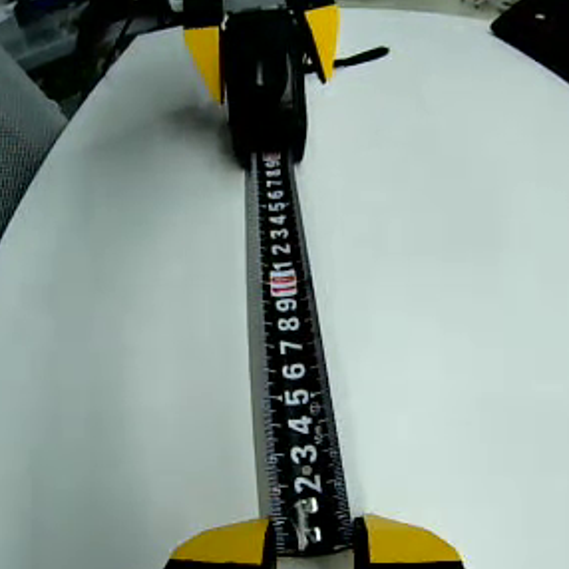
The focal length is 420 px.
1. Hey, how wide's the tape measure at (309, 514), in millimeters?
26
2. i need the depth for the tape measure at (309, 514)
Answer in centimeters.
11.5
